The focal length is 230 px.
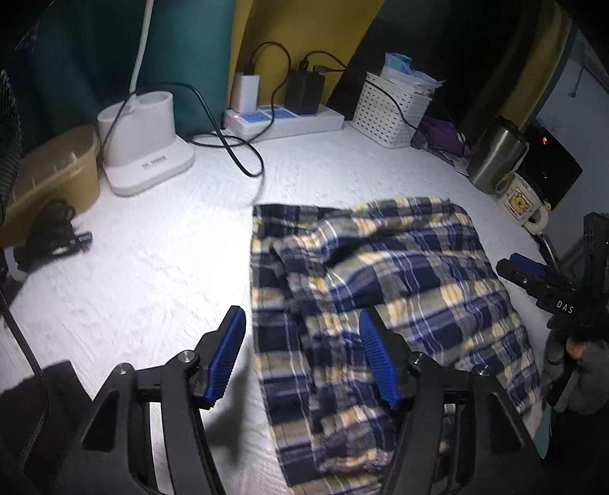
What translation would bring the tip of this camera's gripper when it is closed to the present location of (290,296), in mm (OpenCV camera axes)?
(-8, -5, 20)

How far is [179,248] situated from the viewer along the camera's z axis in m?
0.16

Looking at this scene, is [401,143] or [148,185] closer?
[148,185]

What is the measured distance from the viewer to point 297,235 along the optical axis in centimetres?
17.8

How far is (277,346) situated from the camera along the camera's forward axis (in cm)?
13.1

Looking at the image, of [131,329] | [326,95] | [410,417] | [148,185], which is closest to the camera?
[410,417]

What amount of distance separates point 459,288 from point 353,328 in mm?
94

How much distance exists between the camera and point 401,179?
0.992 ft

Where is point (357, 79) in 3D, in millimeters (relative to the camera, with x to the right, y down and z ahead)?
(93, -296, 314)

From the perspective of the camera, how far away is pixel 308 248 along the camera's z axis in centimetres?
16.1

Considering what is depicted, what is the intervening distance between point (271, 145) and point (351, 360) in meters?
0.26

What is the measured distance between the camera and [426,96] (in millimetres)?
293

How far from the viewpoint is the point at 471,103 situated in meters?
0.51

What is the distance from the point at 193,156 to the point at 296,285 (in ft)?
0.61

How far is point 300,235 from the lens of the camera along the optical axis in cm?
17.8

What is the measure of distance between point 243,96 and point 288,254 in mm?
241

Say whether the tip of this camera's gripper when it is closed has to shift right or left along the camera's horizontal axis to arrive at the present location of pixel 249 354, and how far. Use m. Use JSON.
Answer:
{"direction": "left", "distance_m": 0.032}

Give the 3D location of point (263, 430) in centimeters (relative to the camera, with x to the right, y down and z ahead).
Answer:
(-2.3, 10.2, 10.3)

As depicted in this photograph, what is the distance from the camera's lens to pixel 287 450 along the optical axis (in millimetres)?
94

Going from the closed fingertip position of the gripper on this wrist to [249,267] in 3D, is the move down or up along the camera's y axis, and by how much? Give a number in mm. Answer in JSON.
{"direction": "up", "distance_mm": 23}

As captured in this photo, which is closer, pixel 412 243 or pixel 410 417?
pixel 410 417

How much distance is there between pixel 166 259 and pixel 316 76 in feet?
0.98

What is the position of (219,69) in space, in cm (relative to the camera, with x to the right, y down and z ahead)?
(-9.4, -20.3, 18.9)

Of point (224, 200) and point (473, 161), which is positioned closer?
point (224, 200)

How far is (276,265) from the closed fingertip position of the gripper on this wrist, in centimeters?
4.3

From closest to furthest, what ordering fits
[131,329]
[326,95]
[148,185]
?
1. [131,329]
2. [148,185]
3. [326,95]

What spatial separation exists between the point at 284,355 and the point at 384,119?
37.2 centimetres
